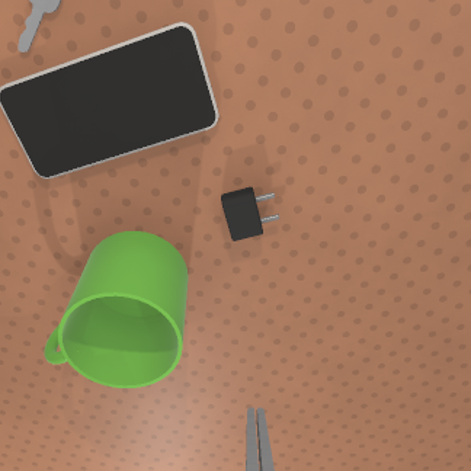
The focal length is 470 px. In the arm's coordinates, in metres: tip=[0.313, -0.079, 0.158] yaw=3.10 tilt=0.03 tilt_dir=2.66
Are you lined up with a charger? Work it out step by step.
Charger: pixel (244, 212)
Going straight down, the gripper lands at: (231, 167)
Offset right in the picture ≈ 0.011 m
Offset up in the picture ≈ -0.030 m
Picture right, in the arm's axes = (cos(yaw), sin(yaw)) = (cos(3.10), sin(3.10)) = (-0.999, 0.042)
Picture up, in the arm's axes = (-sin(yaw), cos(yaw)) = (-0.042, -0.999)
Move = offset right × picture right + offset up × picture up = 0.011 × (-0.999, 0.042) + (-0.030) × (-0.042, -0.999) = (-0.010, 0.030) m
Target = tip + move = (0.313, -0.079) + (-0.010, 0.030) = (0.303, -0.049) m
Distance to move = √((-0.010)² + 0.030²) = 0.032 m
Lined up (within 0.02 m)? 0.032 ≥ 0.02, so no
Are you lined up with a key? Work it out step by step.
Key: pixel (35, 21)
Going straight down, the gripper lands at: (231, 167)
Offset right in the picture ≈ -0.131 m
Offset up in the picture ≈ 0.100 m
Picture right, in the arm's axes = (cos(yaw), sin(yaw)) = (cos(3.10), sin(3.10)) = (-0.999, 0.042)
Picture up, in the arm's axes = (-sin(yaw), cos(yaw)) = (-0.042, -0.999)
Move = offset right × picture right + offset up × picture up = -0.131 × (-0.999, 0.042) + 0.100 × (-0.042, -0.999) = (0.127, -0.105) m
Target = tip + move = (0.313, -0.079) + (0.127, -0.105) = (0.440, -0.184) m
Distance to move = √(0.127² + (-0.105)²) = 0.165 m
Lined up (within 0.02 m)? 0.165 ≥ 0.02, so no
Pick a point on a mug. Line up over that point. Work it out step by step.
Mug: pixel (124, 324)
Going straight down, the gripper lands at: (231, 167)
Offset right in the picture ≈ -0.092 m
Offset up in the picture ≈ -0.140 m
Picture right, in the arm's axes = (cos(yaw), sin(yaw)) = (cos(3.10), sin(3.10)) = (-0.999, 0.042)
Picture up, in the arm's axes = (-sin(yaw), cos(yaw)) = (-0.042, -0.999)
Move = offset right × picture right + offset up × picture up = -0.092 × (-0.999, 0.042) + (-0.140) × (-0.042, -0.999) = (0.098, 0.136) m
Target = tip + move = (0.313, -0.079) + (0.098, 0.136) = (0.411, 0.057) m
Distance to move = √(0.098² + 0.136²) = 0.168 m
Lined up before the move (within 0.02 m)? 0.168 ≥ 0.02, so no
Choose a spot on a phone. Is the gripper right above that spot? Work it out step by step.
Phone: pixel (112, 102)
Going straight down, the gripper lands at: (231, 167)
Offset right in the picture ≈ -0.085 m
Offset up in the picture ≈ 0.050 m
Picture right, in the arm's axes = (cos(yaw), sin(yaw)) = (cos(3.10), sin(3.10)) = (-0.999, 0.042)
Picture up, in the arm's axes = (-sin(yaw), cos(yaw)) = (-0.042, -0.999)
Move = offset right × picture right + offset up × picture up = -0.085 × (-0.999, 0.042) + 0.050 × (-0.042, -0.999) = (0.083, -0.054) m
Target = tip + move = (0.313, -0.079) + (0.083, -0.054) = (0.396, -0.133) m
Distance to move = √(0.083² + (-0.054)²) = 0.099 m
Lined up (within 0.02 m)? 0.099 ≥ 0.02, so no
